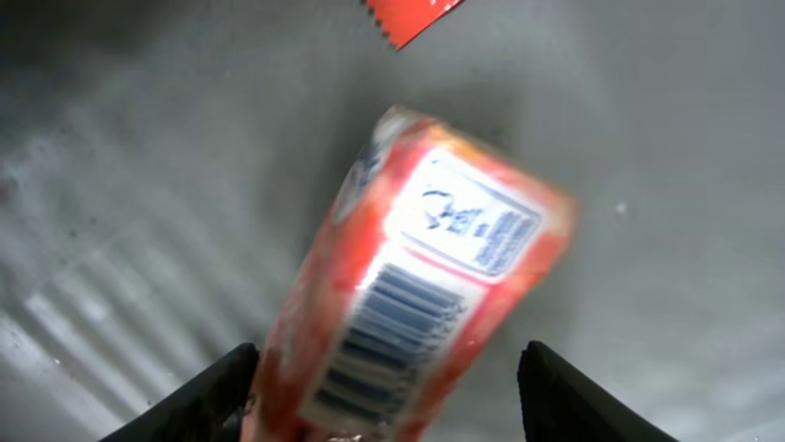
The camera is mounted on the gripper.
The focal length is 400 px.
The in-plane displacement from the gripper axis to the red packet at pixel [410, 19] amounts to 5 millimeters to the right and 74 millimeters up.
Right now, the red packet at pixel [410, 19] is 80 millimeters from the gripper tips.
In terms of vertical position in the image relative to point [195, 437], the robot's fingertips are further up.
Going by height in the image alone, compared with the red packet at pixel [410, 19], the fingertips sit lower.
